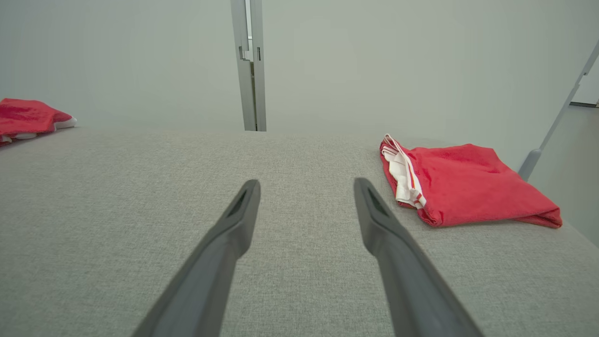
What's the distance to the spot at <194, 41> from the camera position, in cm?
66.5 cm
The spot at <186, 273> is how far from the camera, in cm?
6.4 cm
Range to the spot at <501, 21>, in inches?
24.0 in
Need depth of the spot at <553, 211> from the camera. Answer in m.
0.272 m
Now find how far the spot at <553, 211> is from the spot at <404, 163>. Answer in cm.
18.0 cm
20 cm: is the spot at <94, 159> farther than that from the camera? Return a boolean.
true
